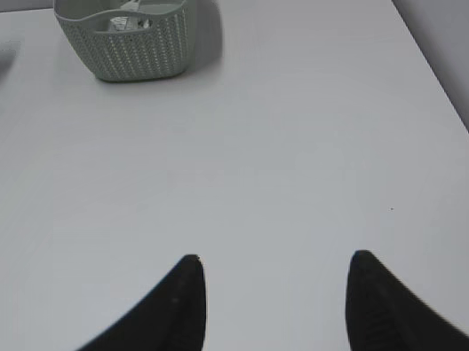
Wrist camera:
**Required end-effector translation to the basket @ (130, 40)?
[A] 0.152 meters to the left / 0.031 meters up / 0.406 meters forward [B] 0.152 meters to the right / 0.031 meters up / 0.406 meters forward [C] 0.152 meters to the left / 0.031 meters down / 0.406 meters forward [D] 0.152 meters to the right / 0.031 meters down / 0.406 meters forward**
A

